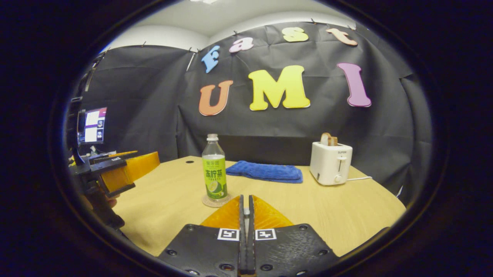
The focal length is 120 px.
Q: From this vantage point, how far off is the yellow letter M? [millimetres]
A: ~595 mm
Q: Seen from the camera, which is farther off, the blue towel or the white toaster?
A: The blue towel
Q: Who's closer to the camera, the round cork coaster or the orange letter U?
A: The round cork coaster
